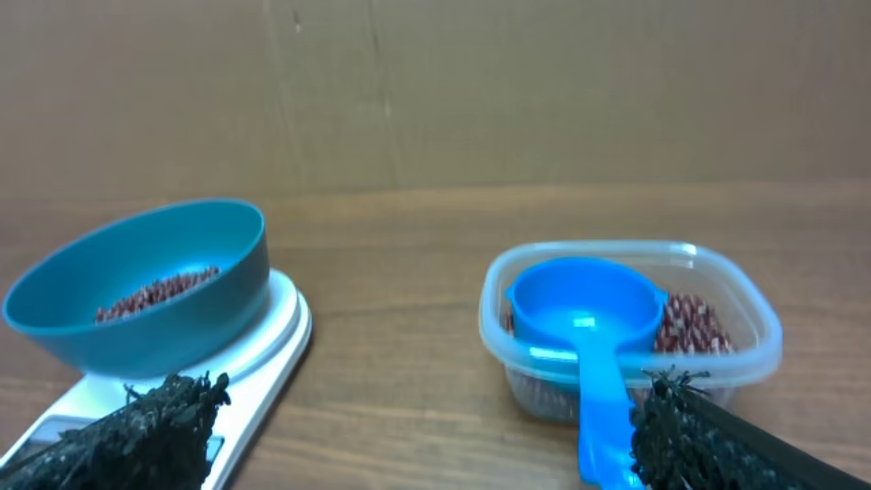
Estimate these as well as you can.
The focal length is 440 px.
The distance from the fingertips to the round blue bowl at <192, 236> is 36.5 centimetres.
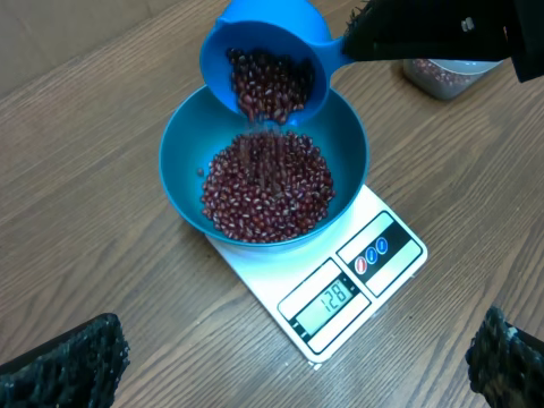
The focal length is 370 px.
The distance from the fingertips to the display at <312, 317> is 23.5 centimetres.
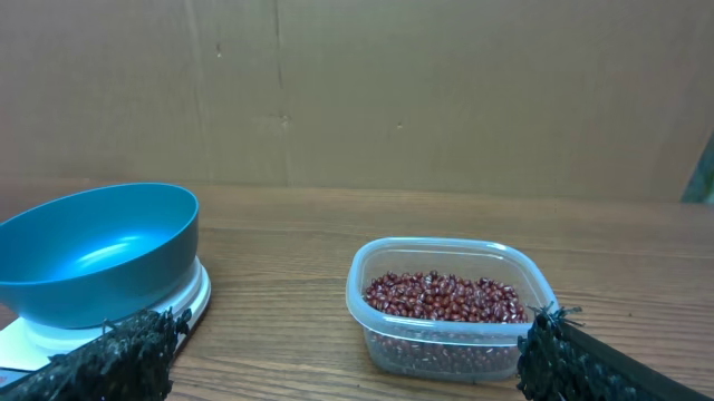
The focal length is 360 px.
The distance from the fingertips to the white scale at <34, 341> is 33.4 centimetres.
